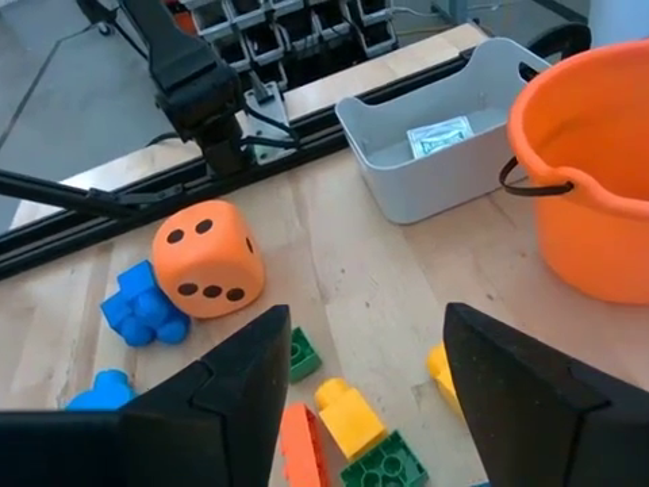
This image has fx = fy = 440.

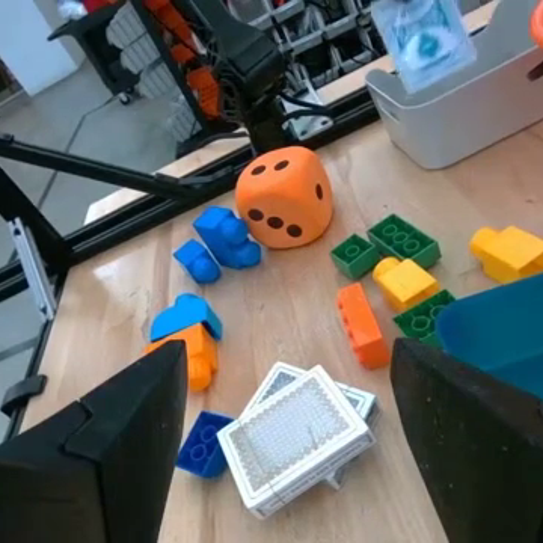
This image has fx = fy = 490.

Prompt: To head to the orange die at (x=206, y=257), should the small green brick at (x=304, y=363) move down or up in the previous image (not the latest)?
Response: up

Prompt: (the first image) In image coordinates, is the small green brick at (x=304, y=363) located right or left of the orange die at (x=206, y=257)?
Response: right

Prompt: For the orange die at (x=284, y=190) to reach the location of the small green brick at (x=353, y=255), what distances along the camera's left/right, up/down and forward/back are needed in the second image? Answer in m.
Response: right: 0.059, down: 0.066, back: 0.042

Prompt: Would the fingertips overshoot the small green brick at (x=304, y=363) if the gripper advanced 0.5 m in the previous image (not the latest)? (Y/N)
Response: Y

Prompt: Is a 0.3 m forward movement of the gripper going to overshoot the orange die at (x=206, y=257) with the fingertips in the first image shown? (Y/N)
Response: Y

